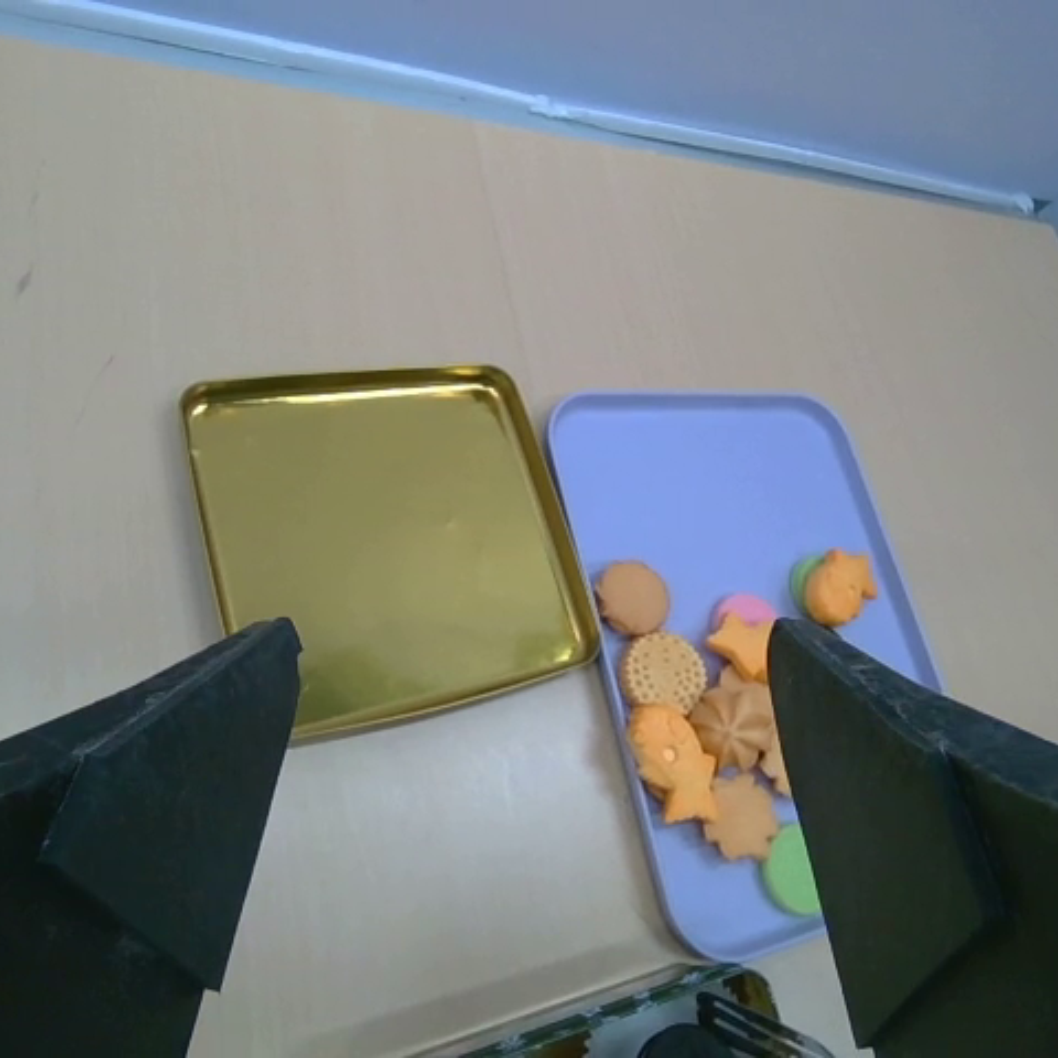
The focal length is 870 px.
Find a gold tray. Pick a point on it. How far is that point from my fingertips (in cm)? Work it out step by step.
Where the fingertips would meet: at (532, 635), depth ≈ 14.9 cm
Gold tray: at (380, 508), depth ≈ 42.7 cm
Forward = object depth - fingertip depth = 42.7 - 14.9 = 27.8 cm
Right of the fingertips ≈ -8.6 cm
Down from the fingertips ≈ -3.3 cm
Straight-line distance = √(forward² + right² + down²) = √(27.8² + (-8.6)² + (-3.3)²) = 29.3 cm
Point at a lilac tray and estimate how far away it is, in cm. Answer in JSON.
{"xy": [708, 486], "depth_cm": 51.6}
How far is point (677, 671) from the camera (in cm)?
44.5
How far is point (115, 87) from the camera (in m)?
0.46
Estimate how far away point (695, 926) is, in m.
0.41
